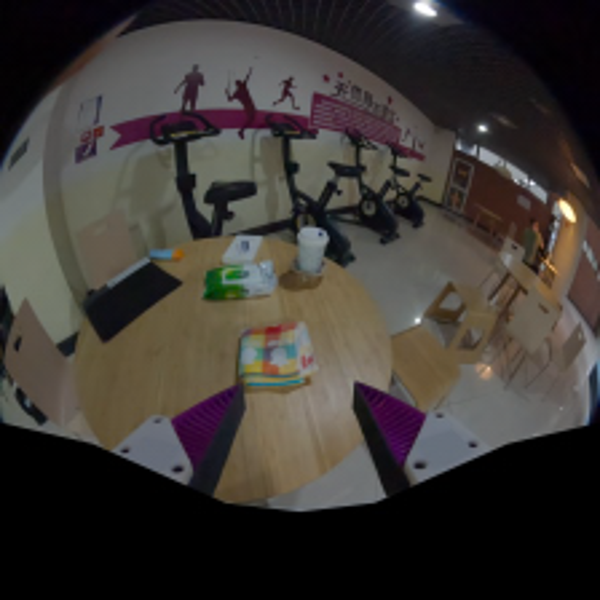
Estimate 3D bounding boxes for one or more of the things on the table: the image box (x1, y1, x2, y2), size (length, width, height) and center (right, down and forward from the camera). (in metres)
- colorful checkered cloth: [238, 321, 319, 388], [0.150, 0.130, 0.057], [-0.048, 0.116, 0.475] m

